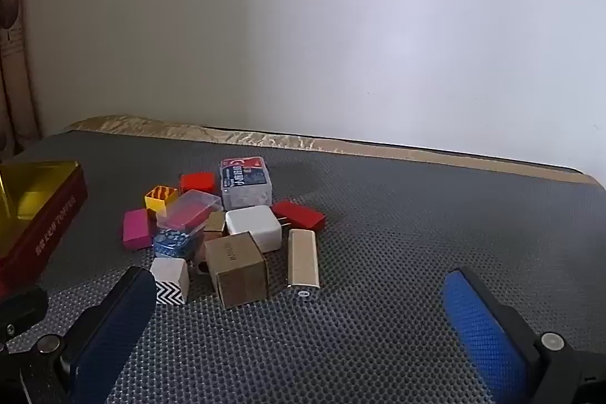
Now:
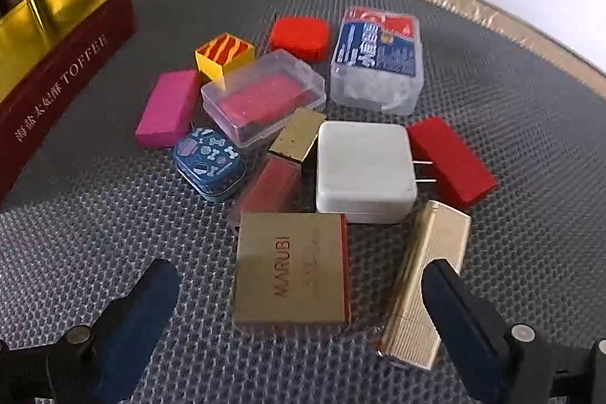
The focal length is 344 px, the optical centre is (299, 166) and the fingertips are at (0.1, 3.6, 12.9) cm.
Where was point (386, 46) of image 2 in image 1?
[248, 174]
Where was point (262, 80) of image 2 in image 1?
[186, 206]
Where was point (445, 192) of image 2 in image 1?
[297, 226]
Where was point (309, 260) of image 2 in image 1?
[240, 246]
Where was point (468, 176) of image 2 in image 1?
[309, 218]
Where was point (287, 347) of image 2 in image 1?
[244, 304]
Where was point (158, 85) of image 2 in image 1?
[125, 217]
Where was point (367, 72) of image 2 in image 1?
[241, 188]
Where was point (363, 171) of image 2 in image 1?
[253, 224]
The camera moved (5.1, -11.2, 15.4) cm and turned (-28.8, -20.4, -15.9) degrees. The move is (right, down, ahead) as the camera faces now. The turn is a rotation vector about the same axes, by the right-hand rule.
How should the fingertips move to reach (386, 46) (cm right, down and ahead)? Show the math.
Same point in image 1: (248, 174)
Lens distortion: too large to triangulate
Estimated depth: about 20.9 cm
Right of the camera: about 5.6 cm
Down from the camera: about -7.8 cm
Offset = (right, down, depth) - fingertips = (5.6, -7.8, 20.9) - (0.1, 3.6, 12.9) = (5.5, -11.4, 8.0) cm
Would closing now pinch that exact spot? no
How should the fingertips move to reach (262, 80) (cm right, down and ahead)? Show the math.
Same point in image 1: (186, 206)
Lens distortion: small
Corrected for the turn = (186, 206) rotated by (28.8, 20.4, 15.9) degrees = (328, 12)
Parallax in y = 12 - 80 = -68 px
Pixels from centre = 12 - 166 = -154 px
Depth = (focal length * move down - pixels from centre * move ahead) / parallax = (344 * (-11.2) - (-154) * 15.4) / (-68) = (-3852.8 - (-2371.6)) / (-68) = -1481.2 / (-68) = 21.8 cm
Right of the camera: about -2.4 cm
Down from the camera: about -5.6 cm
Offset = (right, down, depth) - fingertips = (-2.4, -5.6, 21.8) - (0.1, 3.6, 12.9) = (-2.5, -9.2, 8.9) cm
Would closing now pinch that exact spot? no
